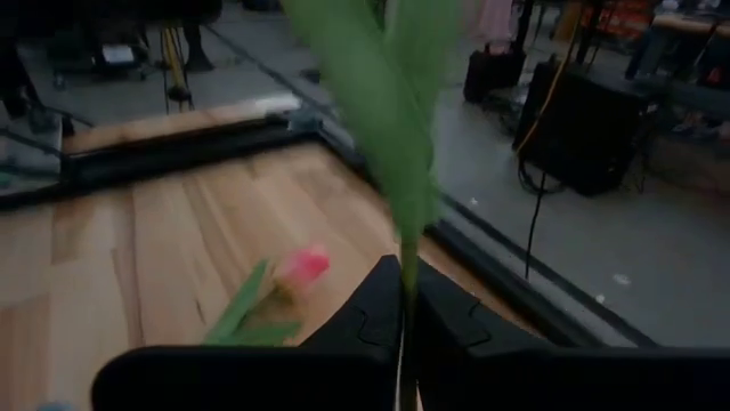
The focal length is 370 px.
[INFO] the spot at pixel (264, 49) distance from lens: 389 centimeters.
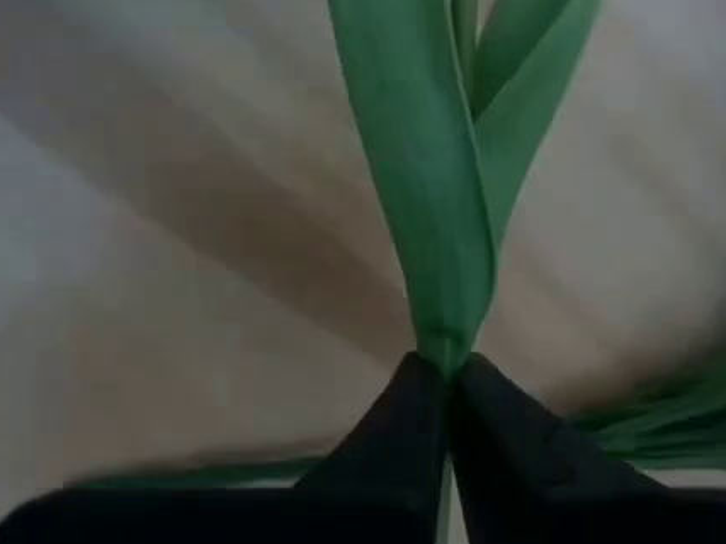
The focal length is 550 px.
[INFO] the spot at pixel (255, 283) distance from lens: 13 centimeters.
